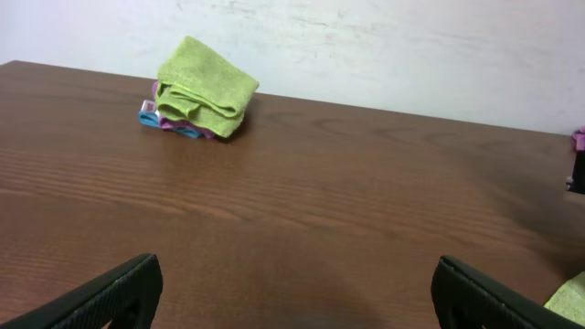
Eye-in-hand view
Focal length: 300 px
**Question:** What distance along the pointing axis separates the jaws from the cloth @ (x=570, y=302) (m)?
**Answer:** About 0.132 m.

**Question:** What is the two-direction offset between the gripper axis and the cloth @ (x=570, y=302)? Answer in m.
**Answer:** Right 0.273 m and down 0.178 m.

